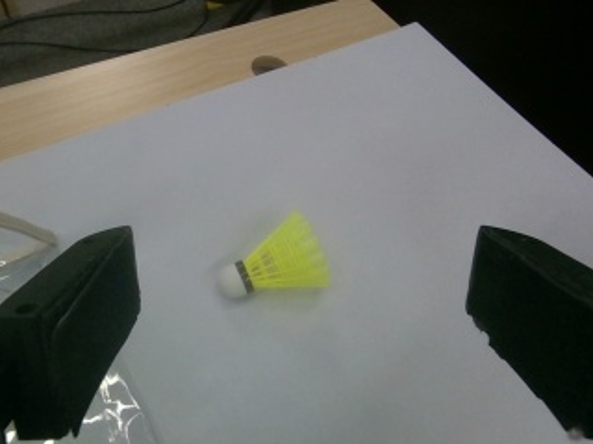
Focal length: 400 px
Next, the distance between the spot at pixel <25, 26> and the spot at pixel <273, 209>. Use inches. Close to 54.6 inches.
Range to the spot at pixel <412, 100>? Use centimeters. Looks like 50.0 centimeters.
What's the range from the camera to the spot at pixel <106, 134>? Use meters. The spot at pixel <106, 134> sits about 0.355 meters away.
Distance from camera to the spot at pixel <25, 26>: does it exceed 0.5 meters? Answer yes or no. yes
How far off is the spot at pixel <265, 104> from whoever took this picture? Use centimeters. Maybe 42.9 centimeters.
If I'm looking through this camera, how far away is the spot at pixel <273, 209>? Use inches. Roughly 14.5 inches.
